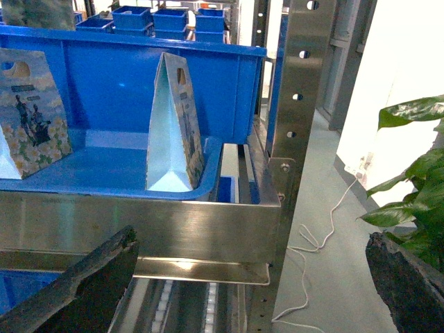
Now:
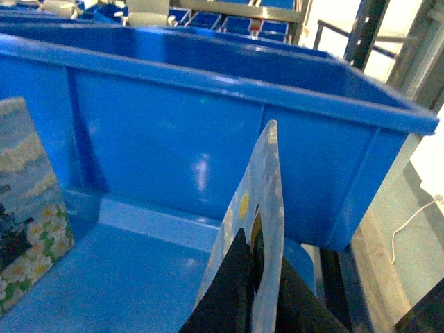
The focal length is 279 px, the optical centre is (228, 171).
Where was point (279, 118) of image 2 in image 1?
[186, 57]
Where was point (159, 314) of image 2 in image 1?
[132, 169]
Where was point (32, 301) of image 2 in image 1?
[54, 168]
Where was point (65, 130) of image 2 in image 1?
[61, 83]
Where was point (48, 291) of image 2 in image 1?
[62, 165]
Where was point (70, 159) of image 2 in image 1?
[63, 105]
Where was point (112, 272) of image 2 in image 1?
[100, 160]
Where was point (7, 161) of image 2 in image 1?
[37, 83]
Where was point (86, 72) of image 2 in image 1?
[75, 43]
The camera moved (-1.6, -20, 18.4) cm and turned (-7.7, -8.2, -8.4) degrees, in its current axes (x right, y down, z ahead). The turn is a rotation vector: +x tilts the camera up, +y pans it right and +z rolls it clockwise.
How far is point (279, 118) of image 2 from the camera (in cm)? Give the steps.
Match in image 1: (186, 57)
Lens distortion: small
Without the rotation = (186, 57) rotated by (7.7, 8.2, 8.4) degrees = (246, 9)
Shift in y = 9 - 118 = -109 px
Pixels from centre = 9 - 171 = -162 px
Depth = (focal length * move down - pixels from centre * move ahead) / shift = (279 * (-20) - (-162) * 18.4) / (-109) = (-5580 - (-2980.8)) / (-109) = -2599.2 / (-109) = 23.8 cm
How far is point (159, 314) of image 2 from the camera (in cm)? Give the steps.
Match in image 1: (132, 169)
Lens distortion: small
Without the rotation = (132, 169) rotated by (7.7, 8.2, 8.4) degrees = (178, 121)
Shift in y = 121 - 314 = -193 px
Pixels from centre = 121 - 171 = -50 px
Depth = (focal length * move down - pixels from centre * move ahead) / shift = (279 * (-20) - (-50) * 18.4) / (-193) = (-5580 - (-920)) / (-193) = -4660 / (-193) = 24.1 cm
